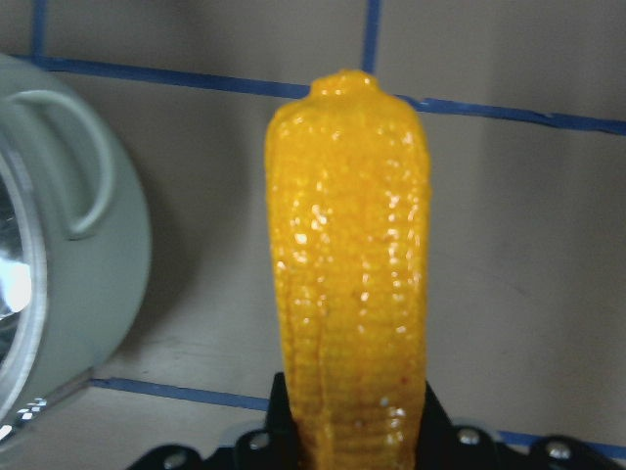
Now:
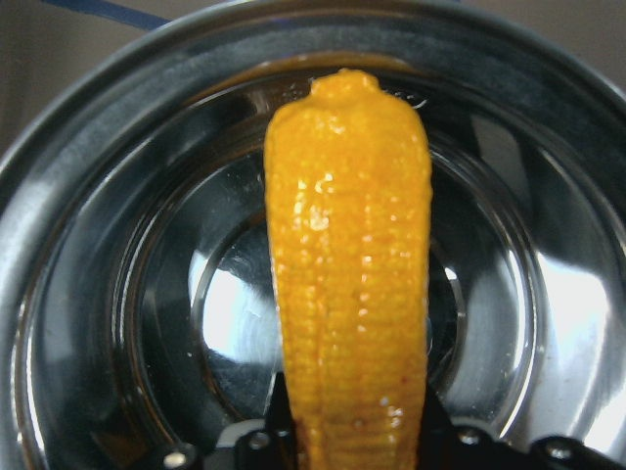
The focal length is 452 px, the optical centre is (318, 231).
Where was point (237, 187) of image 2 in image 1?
out of view
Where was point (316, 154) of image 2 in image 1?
moved
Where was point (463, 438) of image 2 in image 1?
on the gripper
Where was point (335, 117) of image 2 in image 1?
moved
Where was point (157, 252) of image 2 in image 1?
out of view
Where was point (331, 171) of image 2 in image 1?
moved
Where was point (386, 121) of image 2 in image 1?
moved
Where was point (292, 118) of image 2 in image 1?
moved
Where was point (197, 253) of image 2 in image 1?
out of view
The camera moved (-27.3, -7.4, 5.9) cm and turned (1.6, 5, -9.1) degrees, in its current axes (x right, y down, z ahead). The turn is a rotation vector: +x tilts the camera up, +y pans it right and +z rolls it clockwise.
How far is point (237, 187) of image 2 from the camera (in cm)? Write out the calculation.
In image 1: out of view, so can't triangulate
Depth ≈ 19.9 cm
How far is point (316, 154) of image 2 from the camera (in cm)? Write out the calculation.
In image 1: it moved, so can't triangulate
Depth ≈ 10.9 cm
